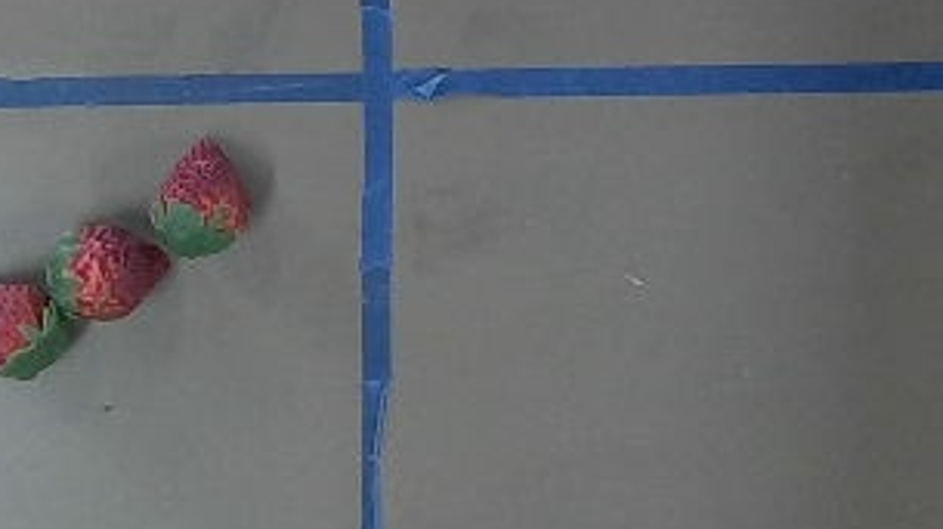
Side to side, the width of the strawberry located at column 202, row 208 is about 32 mm.
